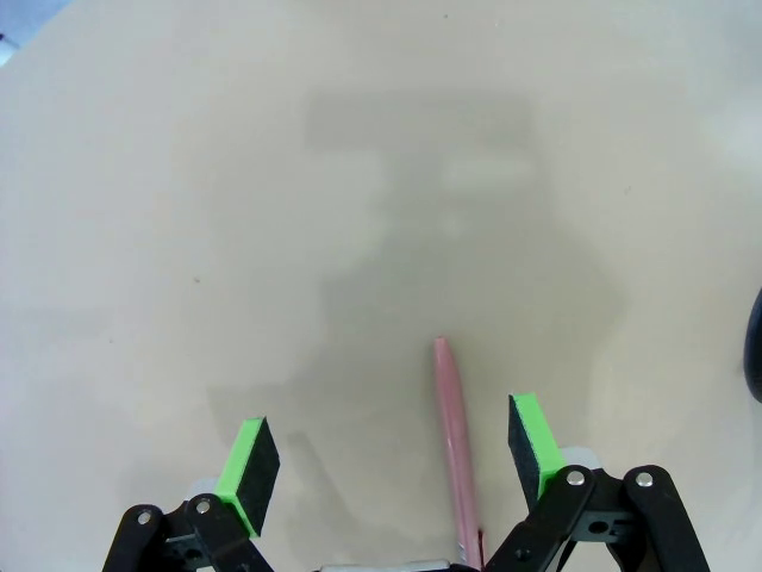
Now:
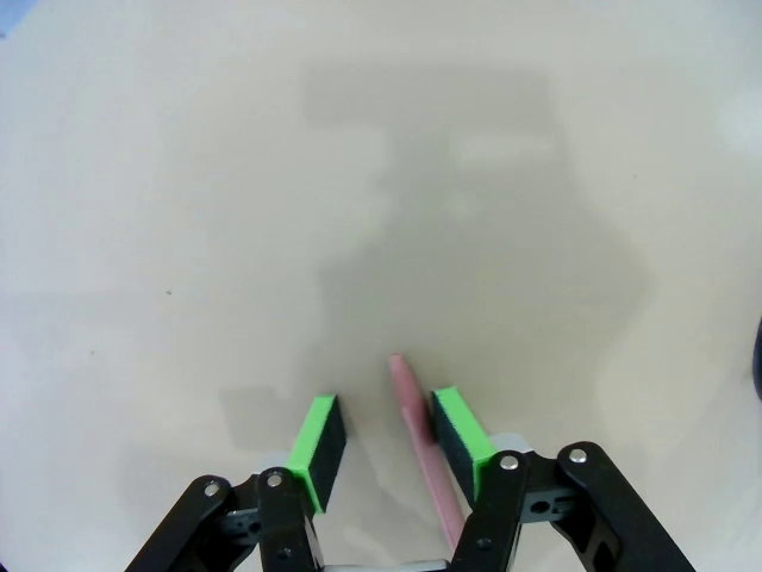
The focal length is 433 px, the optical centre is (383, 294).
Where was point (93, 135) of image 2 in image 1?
[127, 129]
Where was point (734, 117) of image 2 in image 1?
[721, 130]
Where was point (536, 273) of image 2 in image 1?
[543, 269]
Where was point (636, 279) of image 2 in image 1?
[633, 276]
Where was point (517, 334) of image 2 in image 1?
[525, 325]
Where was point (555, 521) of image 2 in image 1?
on the gripper
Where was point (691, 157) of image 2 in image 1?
[682, 166]
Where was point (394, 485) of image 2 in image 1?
[407, 474]
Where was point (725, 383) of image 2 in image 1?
[718, 377]
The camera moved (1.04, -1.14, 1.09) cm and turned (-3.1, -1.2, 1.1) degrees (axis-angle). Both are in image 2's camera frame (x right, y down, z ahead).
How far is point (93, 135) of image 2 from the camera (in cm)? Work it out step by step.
Same point in image 1: (127, 129)
Lens distortion: too large to triangulate
Depth by eye ≈ 13.8 cm
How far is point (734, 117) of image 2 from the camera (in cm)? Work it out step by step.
Same point in image 1: (721, 130)
Lens distortion: too large to triangulate
Depth by eye ≈ 11.6 cm
